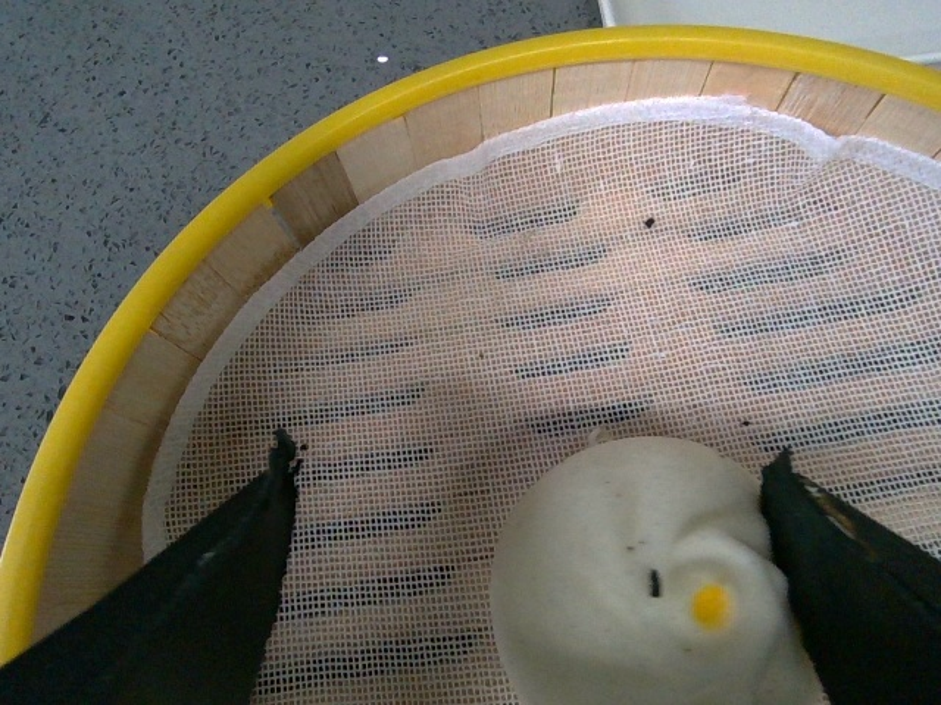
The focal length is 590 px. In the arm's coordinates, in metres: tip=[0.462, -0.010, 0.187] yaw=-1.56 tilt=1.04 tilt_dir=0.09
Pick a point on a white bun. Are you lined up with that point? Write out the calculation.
White bun: pixel (662, 575)
Spot straight below the gripper: (521, 484)
Gap right in the image ≈ 0.020 m
Gap up in the image ≈ -0.017 m
Image right, in the arm's axes = (cos(yaw), sin(yaw)) = (cos(-1.56), sin(-1.56)) = (0.011, -1.000)
Image up, in the arm's axes = (-sin(yaw), cos(yaw)) = (1.000, 0.011)
Move = gap right × image right + gap up × image up = 0.020 × (0.011, -1.000) + (-0.017) × (1.000, 0.011) = (-0.017, -0.020) m
Target = tip + move = (0.462, -0.010) + (-0.017, -0.020) = (0.445, -0.030) m
Distance to move = √((-0.017)² + (-0.020)²) = 0.026 m
Lined up (within 0.02 m)? 0.026 ≥ 0.02, so no
